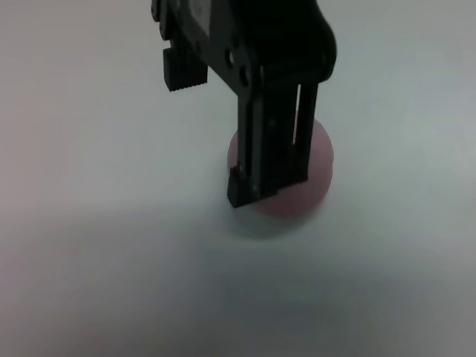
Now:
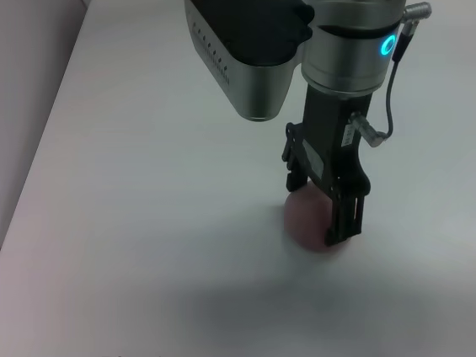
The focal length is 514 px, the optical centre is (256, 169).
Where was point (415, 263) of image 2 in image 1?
[416, 218]
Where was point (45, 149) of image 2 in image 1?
out of view
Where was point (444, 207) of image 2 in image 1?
[453, 138]
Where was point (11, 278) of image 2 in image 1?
out of view
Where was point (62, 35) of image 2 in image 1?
out of view
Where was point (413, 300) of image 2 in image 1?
[413, 269]
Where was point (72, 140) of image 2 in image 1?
out of view
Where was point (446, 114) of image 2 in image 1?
[455, 2]
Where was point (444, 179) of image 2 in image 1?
[453, 98]
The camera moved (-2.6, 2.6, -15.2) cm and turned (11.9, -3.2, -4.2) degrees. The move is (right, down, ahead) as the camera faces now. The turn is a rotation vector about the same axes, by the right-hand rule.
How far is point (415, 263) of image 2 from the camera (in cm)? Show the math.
Match in image 1: (416, 218)
Lens distortion: small
Without the rotation = (416, 218) rotated by (-11.9, 3.2, 4.2) degrees = (448, 345)
Parallax in y = 345 − 263 = 82 px
Pixels from centre = 345 − 169 = 176 px
Depth = (focal length × move down − pixels from centre × move ahead) ÷ parallax = (514 × 2.6 − 176 × (-15.2)) ÷ 82 = (1336.4 − (-2675.2)) ÷ 82 = 4011.6 ÷ 82 = 48.9 cm
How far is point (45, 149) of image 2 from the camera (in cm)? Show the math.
Match in image 1: out of view, so can't triangulate
Estimated depth ≈ 59.4 cm
